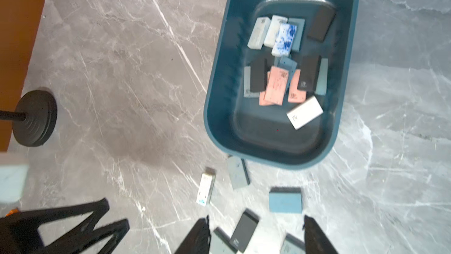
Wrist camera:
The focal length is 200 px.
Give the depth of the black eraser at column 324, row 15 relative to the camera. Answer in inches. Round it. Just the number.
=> 12
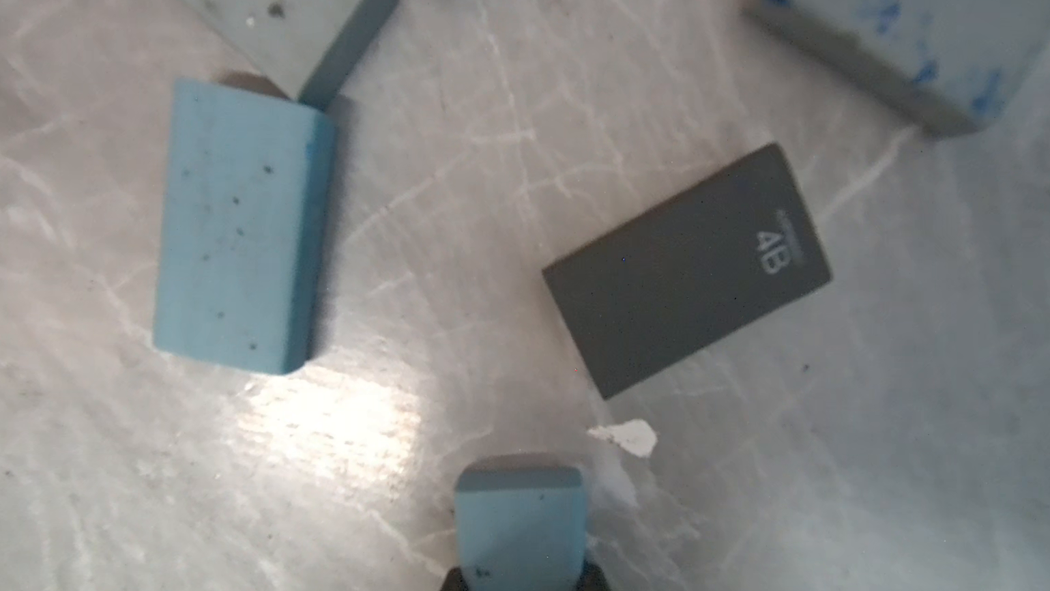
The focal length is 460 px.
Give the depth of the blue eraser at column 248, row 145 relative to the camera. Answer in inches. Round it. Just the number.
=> 3
